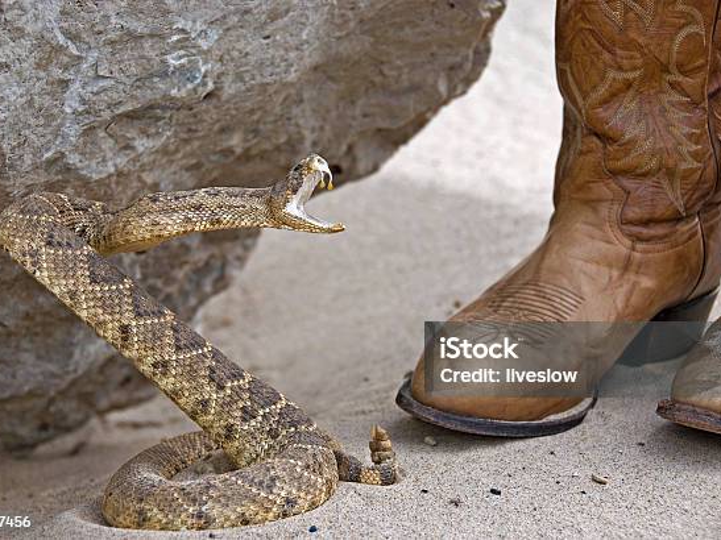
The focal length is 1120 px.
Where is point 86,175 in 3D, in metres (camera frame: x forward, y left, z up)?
(3.35, 0.82, 0.28)

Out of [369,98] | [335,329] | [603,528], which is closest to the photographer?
[603,528]

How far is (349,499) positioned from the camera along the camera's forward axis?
287cm

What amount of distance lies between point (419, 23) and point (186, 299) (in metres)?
1.63

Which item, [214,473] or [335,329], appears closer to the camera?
[214,473]

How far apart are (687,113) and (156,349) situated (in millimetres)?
1760

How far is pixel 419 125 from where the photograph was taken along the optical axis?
15.4 feet

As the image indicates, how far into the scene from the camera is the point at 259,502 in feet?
8.97

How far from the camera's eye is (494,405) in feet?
10.8

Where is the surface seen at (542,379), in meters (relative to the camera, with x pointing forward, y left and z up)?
(3.39, -0.55, -0.33)

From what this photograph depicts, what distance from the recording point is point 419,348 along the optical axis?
15.4 feet

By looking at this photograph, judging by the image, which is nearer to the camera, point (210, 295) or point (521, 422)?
point (521, 422)

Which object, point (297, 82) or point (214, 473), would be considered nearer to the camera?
point (214, 473)

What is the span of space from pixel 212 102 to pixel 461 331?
3.50 ft

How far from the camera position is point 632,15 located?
3327 mm

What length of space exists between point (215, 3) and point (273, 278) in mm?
3136

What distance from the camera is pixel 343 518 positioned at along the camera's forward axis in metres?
2.76

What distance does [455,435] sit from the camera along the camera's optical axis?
3.39m

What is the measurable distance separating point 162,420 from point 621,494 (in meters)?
2.90

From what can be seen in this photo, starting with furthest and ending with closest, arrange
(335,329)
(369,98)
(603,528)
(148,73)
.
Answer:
(335,329)
(369,98)
(148,73)
(603,528)

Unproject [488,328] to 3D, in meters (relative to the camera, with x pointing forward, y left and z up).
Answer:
(3.44, -0.39, -0.18)

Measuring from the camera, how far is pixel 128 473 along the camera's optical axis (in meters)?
2.94

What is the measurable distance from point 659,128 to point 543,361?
2.65 ft
